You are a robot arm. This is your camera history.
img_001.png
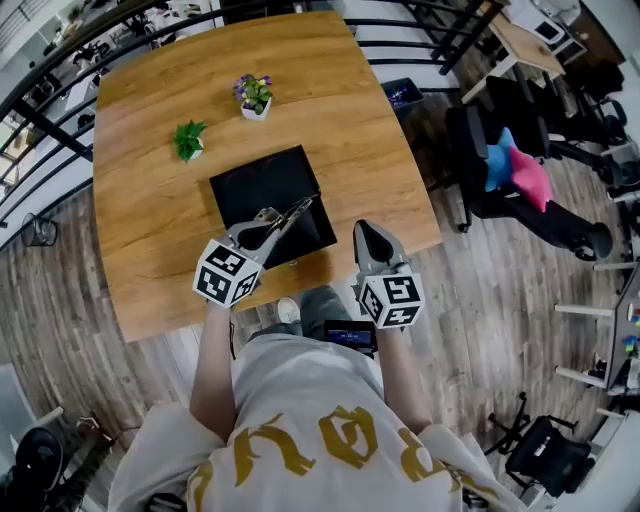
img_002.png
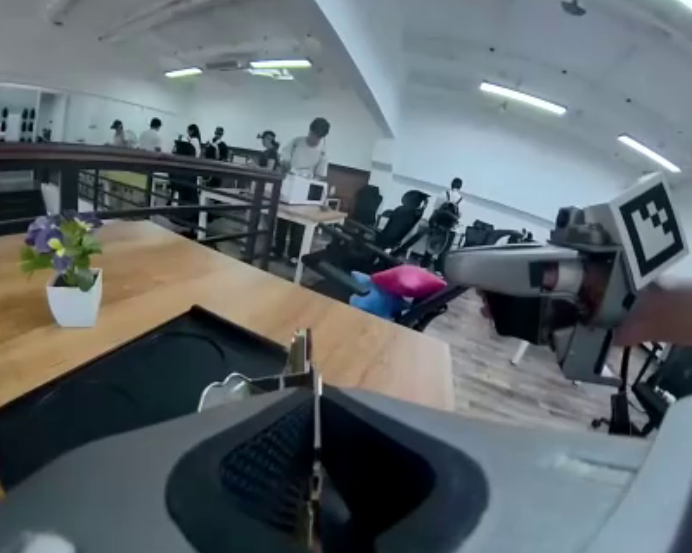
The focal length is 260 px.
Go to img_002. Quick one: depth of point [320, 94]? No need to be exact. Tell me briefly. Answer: Depth: 13 feet.
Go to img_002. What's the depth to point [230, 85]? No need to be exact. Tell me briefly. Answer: Roughly 14 feet from the viewpoint.
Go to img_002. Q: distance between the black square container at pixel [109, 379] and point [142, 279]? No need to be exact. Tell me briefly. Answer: I get 1 foot.
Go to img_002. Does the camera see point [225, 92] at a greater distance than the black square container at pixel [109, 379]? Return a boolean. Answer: true
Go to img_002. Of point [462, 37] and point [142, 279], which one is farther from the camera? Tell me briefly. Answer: Looks like point [462, 37].
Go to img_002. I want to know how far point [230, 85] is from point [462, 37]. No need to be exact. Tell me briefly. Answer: They're about 15 feet apart.
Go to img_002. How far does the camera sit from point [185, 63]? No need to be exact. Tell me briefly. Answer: The depth is 12 feet.
